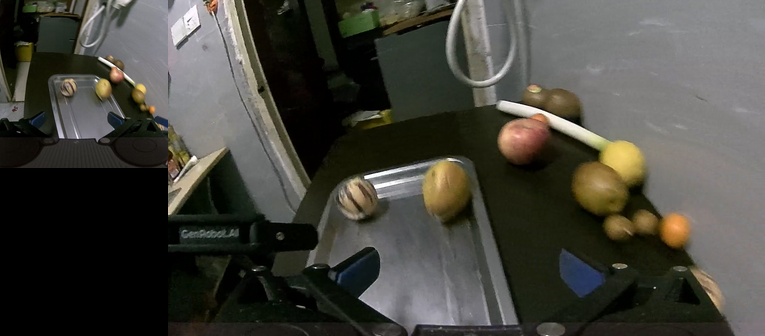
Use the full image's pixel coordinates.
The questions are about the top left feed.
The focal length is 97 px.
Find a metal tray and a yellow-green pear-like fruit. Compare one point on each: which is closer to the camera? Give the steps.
Metal tray: pixel (86, 116), depth ≈ 26.3 cm
Yellow-green pear-like fruit: pixel (103, 88), depth ≈ 29.0 cm
Comparison: 26.3 < 29.0
Closer: metal tray
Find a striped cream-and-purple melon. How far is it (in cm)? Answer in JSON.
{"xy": [68, 87], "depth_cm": 26.3}
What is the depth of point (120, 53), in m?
0.518
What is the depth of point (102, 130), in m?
0.241
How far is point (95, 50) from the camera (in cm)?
77.9
